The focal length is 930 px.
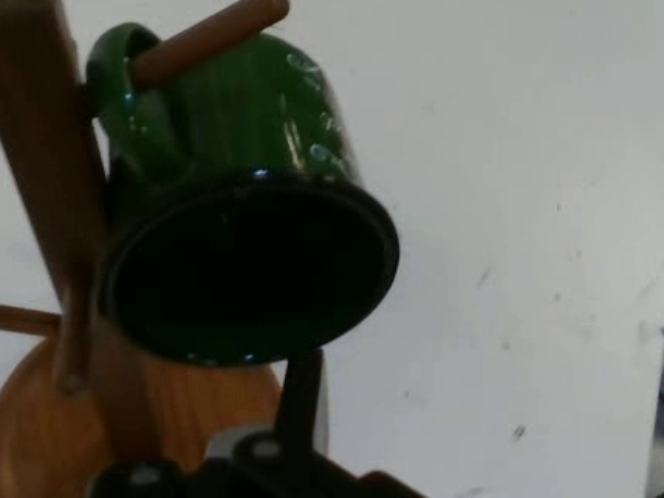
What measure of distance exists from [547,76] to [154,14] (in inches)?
11.03

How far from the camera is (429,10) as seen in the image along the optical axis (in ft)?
2.222

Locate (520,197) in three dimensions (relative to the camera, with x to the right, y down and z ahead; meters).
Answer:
(0.120, -0.033, 0.591)

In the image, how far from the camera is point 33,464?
18.71 inches

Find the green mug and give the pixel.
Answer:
[243,221]

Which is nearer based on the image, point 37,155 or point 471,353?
point 37,155

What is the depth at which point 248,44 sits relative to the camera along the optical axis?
0.300 metres

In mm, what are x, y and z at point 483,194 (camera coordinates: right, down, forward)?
(96, -35, 591)

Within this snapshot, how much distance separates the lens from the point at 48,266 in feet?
1.026

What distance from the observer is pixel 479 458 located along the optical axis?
1.633 feet

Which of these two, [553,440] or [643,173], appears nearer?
[553,440]

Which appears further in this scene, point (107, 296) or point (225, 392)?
point (225, 392)

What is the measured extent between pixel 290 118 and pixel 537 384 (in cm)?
29.7

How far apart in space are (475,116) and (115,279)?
0.399 metres

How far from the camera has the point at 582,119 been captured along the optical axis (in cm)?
62.8

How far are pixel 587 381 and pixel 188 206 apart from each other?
33.6 cm

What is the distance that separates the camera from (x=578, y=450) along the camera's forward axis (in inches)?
19.79

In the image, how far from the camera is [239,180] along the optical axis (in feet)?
0.838
